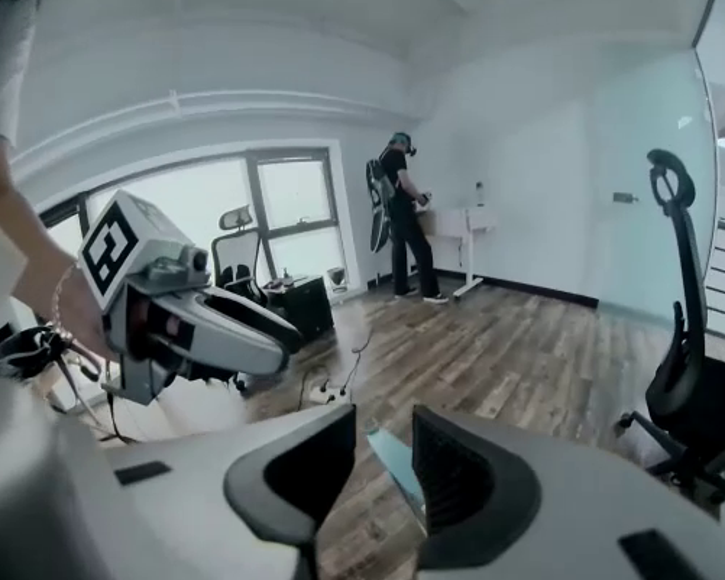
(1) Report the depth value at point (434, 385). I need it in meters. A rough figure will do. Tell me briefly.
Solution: The depth of point (434, 385) is 1.13 m.
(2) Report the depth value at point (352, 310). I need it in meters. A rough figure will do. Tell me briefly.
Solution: The depth of point (352, 310) is 2.36 m.
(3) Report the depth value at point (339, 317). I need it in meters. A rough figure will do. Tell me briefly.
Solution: The depth of point (339, 317) is 2.25 m.
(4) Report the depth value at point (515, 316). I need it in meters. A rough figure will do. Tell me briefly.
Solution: The depth of point (515, 316) is 1.62 m.
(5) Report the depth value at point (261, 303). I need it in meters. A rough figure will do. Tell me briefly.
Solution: The depth of point (261, 303) is 1.64 m.
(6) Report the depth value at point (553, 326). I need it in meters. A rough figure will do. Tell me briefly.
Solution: The depth of point (553, 326) is 1.36 m.
